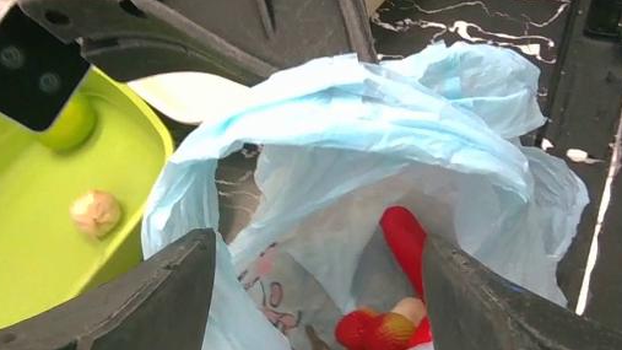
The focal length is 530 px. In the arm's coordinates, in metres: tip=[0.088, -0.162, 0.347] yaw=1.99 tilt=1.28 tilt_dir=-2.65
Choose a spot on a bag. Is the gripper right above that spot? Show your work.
Bag: pixel (389, 134)
Where the gripper would land: (410, 340)
Offset right in the picture ~ 0.026 m (as if seen from straight overhead; perspective puts the point's pixel left of the landing spot)
Offset up in the picture ~ 0.014 m
Picture right, in the arm's axes = (cos(yaw), sin(yaw)) = (cos(1.99), sin(1.99)) = (-0.407, 0.913)
Picture up, in the arm's axes = (-sin(yaw), cos(yaw)) = (-0.913, -0.407)
Move = offset right * picture right + offset up * picture up = 0.026 * (-0.407, 0.913) + 0.014 * (-0.913, -0.407) = (-0.023, 0.018) m
Target = tip + move = (0.088, -0.162) + (-0.023, 0.018) = (0.065, -0.144) m
Distance to move = sqrt((-0.023)**2 + 0.018**2) = 0.029 m
Lined up (within 0.02 m)? 0.029 >= 0.02, so no
